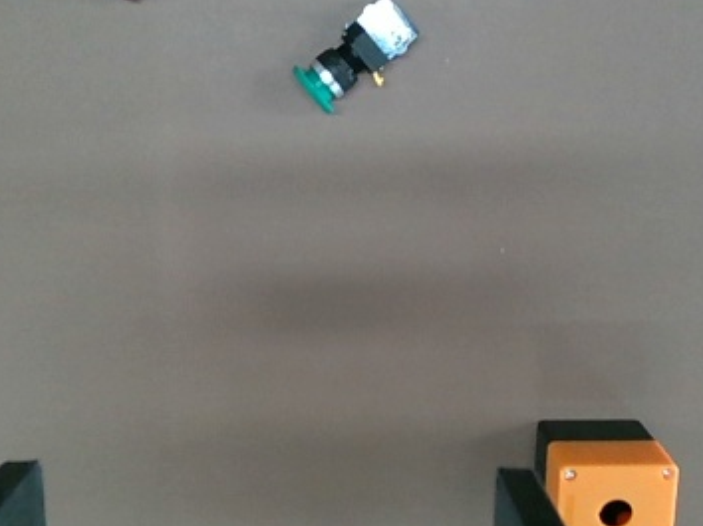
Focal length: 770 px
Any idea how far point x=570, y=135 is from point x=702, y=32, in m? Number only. 0.106
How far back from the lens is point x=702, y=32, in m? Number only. 0.494
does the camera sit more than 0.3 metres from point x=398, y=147 yes
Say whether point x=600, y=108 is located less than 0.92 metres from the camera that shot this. yes
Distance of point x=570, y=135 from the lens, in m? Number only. 0.512
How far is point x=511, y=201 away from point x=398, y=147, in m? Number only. 0.086
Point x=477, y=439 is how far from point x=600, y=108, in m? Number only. 0.252
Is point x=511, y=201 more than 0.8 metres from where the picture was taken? no
